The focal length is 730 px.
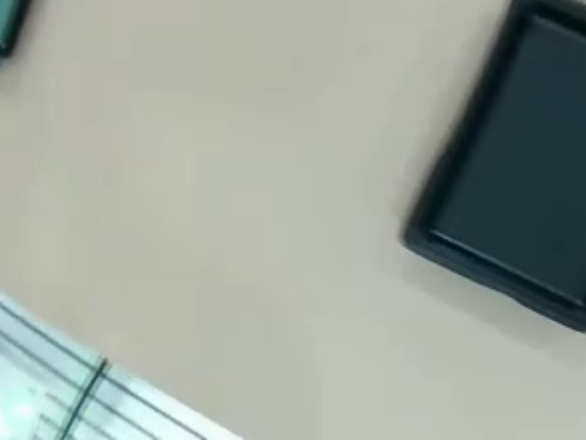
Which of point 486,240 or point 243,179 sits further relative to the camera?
point 243,179

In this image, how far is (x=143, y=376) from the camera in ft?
1.823

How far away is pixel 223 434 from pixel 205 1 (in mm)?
402

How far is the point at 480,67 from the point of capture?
1.534ft

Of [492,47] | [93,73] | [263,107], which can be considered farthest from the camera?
[93,73]

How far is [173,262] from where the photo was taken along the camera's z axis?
1.797 ft

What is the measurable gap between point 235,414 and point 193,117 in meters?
0.227

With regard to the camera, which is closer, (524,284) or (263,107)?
(524,284)

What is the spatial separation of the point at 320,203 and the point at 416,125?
0.285 feet

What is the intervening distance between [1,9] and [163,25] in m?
0.190

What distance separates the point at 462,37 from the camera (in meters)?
0.473

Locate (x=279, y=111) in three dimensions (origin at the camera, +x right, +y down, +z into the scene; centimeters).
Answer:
(-1.0, -7.9, 52.0)

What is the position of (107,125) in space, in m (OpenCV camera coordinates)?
(-0.153, -0.078, 0.575)

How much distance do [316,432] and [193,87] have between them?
27.5 centimetres

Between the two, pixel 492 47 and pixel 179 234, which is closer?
pixel 492 47

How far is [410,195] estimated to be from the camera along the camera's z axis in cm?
48.3

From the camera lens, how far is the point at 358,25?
50.0 centimetres

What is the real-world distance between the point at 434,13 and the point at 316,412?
0.968 feet

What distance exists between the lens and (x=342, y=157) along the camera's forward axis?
1.645 ft

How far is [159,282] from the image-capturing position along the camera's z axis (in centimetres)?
55.2

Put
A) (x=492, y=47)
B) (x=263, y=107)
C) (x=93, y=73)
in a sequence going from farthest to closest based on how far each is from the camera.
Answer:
1. (x=93, y=73)
2. (x=263, y=107)
3. (x=492, y=47)

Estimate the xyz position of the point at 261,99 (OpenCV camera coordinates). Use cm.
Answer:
(-2.4, -8.9, 52.5)

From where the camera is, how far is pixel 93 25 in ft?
1.921
